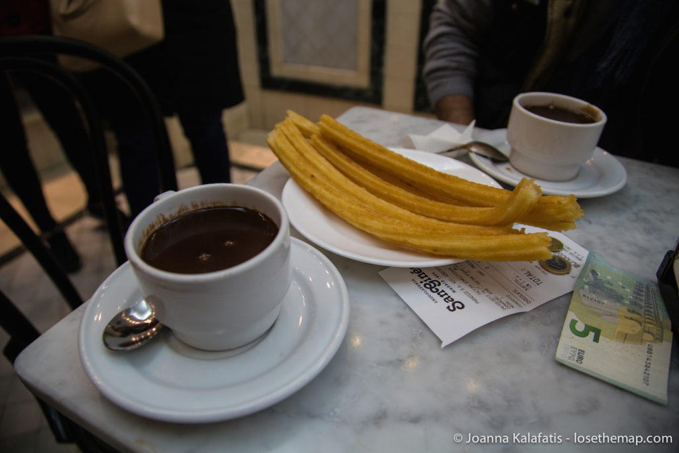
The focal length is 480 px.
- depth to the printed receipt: 33.0 cm
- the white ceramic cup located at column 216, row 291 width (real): 8.7 cm
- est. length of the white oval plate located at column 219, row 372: 14.2 cm
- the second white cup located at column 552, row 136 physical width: 8.6 cm
